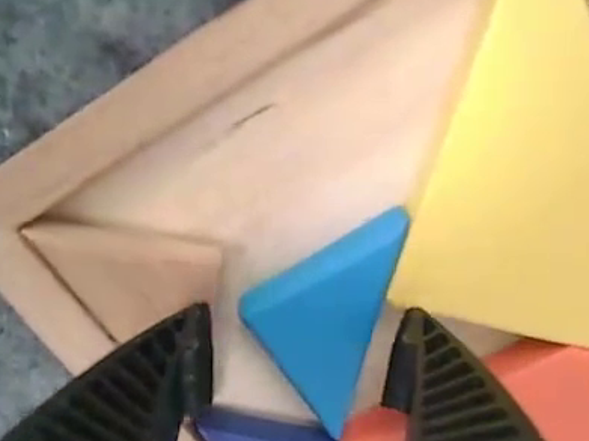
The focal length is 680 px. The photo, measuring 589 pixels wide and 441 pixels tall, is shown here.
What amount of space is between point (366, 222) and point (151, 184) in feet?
0.130

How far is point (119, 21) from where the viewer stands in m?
0.110

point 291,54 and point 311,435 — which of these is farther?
point 311,435

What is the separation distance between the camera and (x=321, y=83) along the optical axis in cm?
11.5

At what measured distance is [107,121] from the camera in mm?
111

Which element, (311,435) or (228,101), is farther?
(311,435)

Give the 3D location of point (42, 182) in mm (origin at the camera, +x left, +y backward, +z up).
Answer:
(43, -114, 6)

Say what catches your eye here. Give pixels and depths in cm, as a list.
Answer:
- small blue triangle (326, 312): 12.6 cm
- large yellow triangle (537, 193): 12.0 cm
- square wooden tray (70, 170): 11.4 cm

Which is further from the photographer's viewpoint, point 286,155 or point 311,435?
point 311,435

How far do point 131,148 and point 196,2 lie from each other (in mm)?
26

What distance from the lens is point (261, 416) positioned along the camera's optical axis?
0.463 feet

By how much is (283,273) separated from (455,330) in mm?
37

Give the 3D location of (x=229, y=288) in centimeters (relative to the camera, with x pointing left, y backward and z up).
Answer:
(1.2, -12.9, -1.3)

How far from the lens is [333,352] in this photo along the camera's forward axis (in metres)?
0.129

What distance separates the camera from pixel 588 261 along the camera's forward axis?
0.125 m

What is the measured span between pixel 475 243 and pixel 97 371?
0.069m

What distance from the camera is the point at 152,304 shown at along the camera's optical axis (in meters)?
0.125

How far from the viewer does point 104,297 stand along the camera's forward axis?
12.4cm
